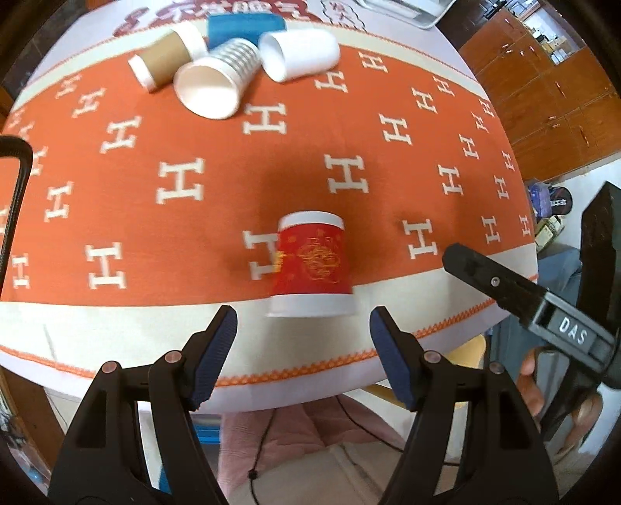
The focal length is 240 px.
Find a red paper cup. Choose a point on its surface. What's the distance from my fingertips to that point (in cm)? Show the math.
Where the fingertips would meet: at (304, 307), depth ≈ 13.1 cm
Red paper cup: at (313, 264), depth ≈ 16.8 cm
Forward = object depth - fingertip depth = 16.8 - 13.1 = 3.7 cm
Right of the fingertips ≈ 0.6 cm
Down from the fingertips ≈ -2.1 cm
Distance = √(forward² + right² + down²) = √(3.7² + 0.6² + (-2.1)²) = 4.3 cm
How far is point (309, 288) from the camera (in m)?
0.161
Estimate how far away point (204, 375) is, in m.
0.074
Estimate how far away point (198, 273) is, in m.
0.202
